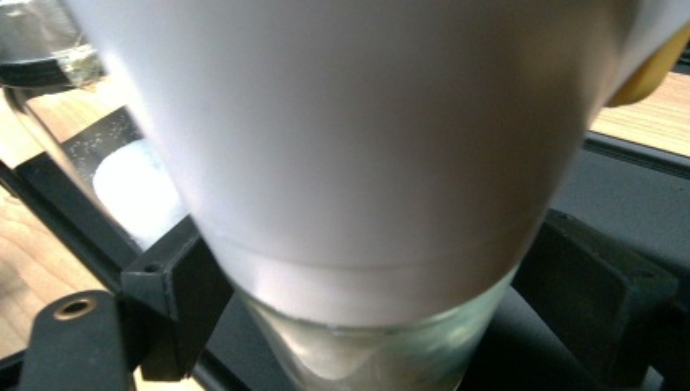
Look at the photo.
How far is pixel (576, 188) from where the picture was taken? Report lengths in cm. About 15.1 cm from the camera.
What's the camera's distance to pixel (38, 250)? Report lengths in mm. I'd say 168 mm.
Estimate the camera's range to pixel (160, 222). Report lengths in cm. Around 11.0 cm.
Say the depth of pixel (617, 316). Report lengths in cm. Depth: 6.0 cm.
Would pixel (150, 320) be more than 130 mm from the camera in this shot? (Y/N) N
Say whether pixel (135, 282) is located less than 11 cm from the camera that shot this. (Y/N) Y
